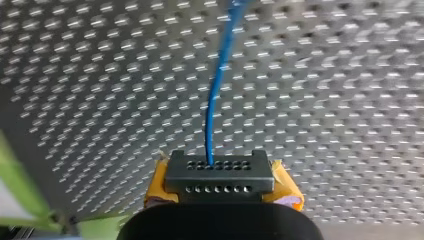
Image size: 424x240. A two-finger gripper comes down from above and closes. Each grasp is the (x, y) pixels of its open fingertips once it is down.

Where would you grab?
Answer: [[196, 84], [233, 94]]

